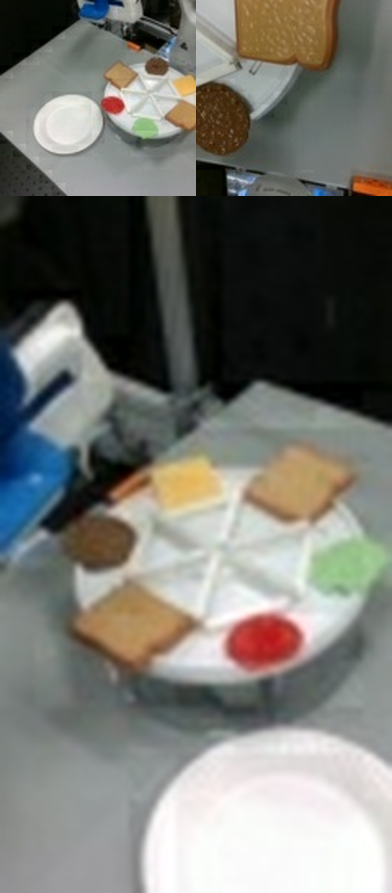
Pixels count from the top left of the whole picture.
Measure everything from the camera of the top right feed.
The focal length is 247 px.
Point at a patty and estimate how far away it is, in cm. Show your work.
Location: (221, 118)
Edge pixels: (222, 84), (222, 154)
Size in pixels = 154 - 84 = 70 px
Actual size ≈ 7.1 cm
Distance from the camera = focal length * actual size / size in pixels = 247 * 7.1 / 70 = 25.1 cm
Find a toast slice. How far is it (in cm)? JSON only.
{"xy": [286, 30], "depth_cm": 18.3}
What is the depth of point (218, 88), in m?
0.23
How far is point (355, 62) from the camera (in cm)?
29.4
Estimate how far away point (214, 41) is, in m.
0.20
